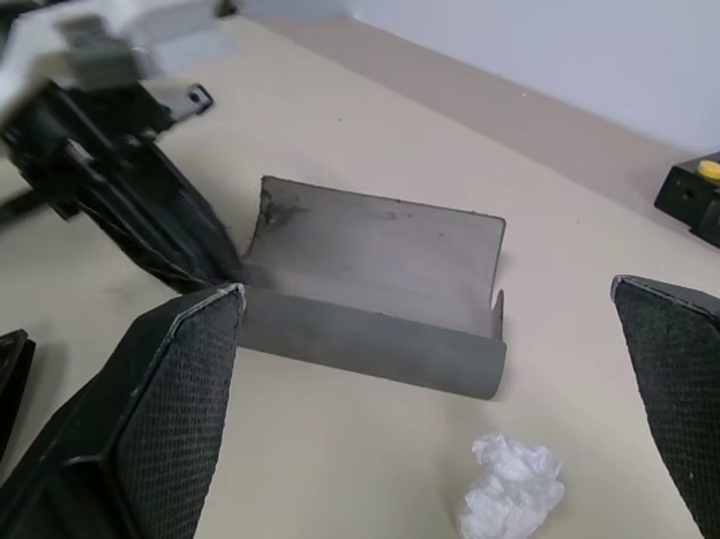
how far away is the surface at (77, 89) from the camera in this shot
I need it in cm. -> The depth is 19.3 centimeters.
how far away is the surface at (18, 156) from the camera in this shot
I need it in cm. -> The depth is 20.7 centimeters.
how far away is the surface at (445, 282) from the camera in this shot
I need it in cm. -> The depth is 31.0 centimeters.
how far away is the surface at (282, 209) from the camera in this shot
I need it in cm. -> The depth is 33.2 centimeters.
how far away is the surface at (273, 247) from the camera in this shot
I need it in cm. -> The depth is 32.0 centimeters.
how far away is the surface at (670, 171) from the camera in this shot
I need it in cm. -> The depth is 43.4 centimeters.
